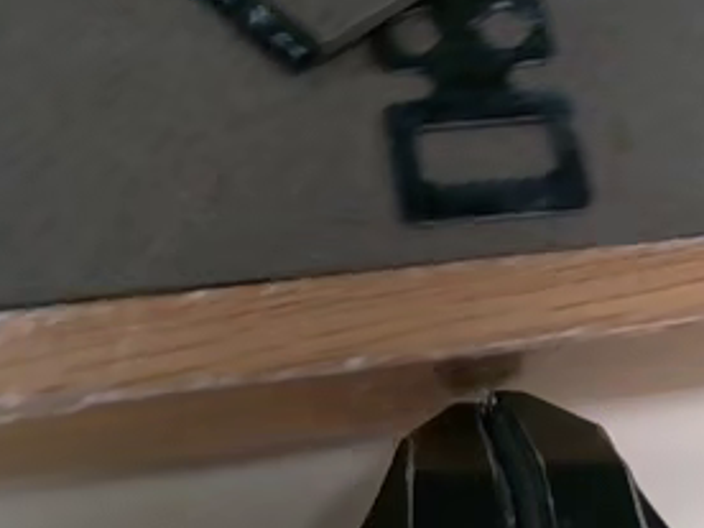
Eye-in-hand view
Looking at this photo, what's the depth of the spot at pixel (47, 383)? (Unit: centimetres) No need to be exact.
Maybe 8 cm.
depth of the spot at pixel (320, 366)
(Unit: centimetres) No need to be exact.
It's 9 cm away.
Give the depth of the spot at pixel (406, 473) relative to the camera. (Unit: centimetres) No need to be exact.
Its depth is about 7 cm.
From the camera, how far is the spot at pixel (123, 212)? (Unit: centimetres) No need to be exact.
Close to 9 cm.
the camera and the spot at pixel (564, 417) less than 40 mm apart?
No
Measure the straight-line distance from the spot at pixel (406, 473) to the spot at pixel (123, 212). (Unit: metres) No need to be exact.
~0.04 m
